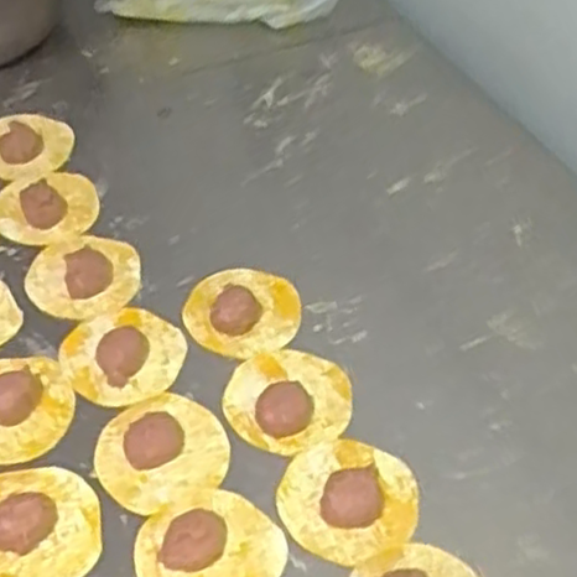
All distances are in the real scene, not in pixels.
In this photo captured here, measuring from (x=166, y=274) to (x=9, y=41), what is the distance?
1.045 ft

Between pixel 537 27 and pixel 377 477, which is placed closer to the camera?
pixel 377 477

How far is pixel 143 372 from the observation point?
599 mm

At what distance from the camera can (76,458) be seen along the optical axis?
55.3 cm

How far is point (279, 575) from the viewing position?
516 mm

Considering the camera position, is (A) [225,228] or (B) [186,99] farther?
(B) [186,99]

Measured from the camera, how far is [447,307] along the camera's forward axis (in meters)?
0.654

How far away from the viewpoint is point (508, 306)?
2.143 ft

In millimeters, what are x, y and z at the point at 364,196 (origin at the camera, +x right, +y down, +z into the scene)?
(61, -75, 722)

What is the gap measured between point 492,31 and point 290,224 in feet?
1.024

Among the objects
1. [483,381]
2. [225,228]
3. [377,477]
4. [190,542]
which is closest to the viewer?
[190,542]

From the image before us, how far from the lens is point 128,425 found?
0.568 metres

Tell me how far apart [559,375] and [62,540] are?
34.1cm

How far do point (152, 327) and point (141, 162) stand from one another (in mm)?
169

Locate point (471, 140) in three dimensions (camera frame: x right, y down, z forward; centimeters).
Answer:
(15.8, -12.8, 77.9)

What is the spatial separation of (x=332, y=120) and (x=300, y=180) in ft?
0.247

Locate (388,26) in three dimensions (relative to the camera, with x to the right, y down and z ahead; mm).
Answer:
(97, -255, 867)

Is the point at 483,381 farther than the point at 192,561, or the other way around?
the point at 483,381

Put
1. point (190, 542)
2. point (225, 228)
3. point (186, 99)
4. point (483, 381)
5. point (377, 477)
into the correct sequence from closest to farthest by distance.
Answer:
1. point (190, 542)
2. point (377, 477)
3. point (483, 381)
4. point (225, 228)
5. point (186, 99)

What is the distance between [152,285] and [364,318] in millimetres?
157

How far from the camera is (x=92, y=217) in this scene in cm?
69.3

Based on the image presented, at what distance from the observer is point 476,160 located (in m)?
0.762

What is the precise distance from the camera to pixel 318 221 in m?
0.704
